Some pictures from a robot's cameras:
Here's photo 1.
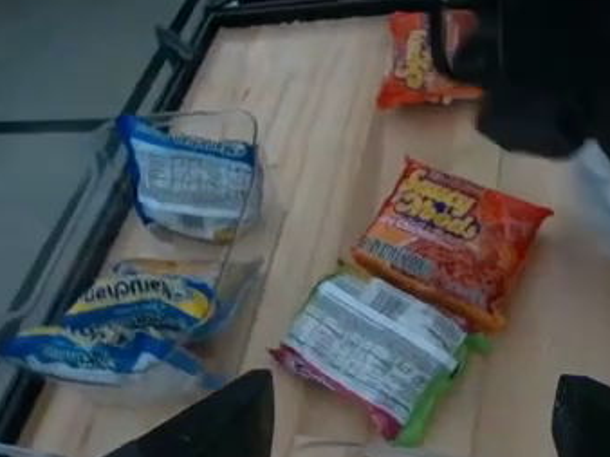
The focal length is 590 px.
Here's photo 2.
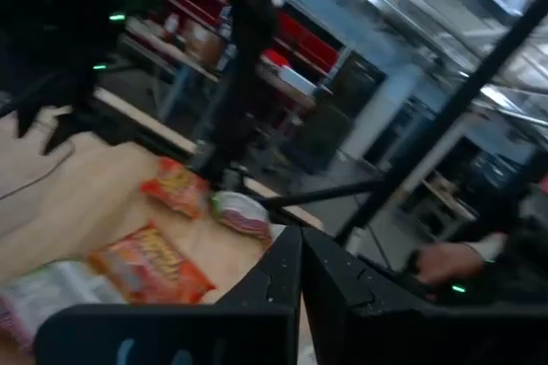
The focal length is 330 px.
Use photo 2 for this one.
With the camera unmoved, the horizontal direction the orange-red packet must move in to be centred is right.
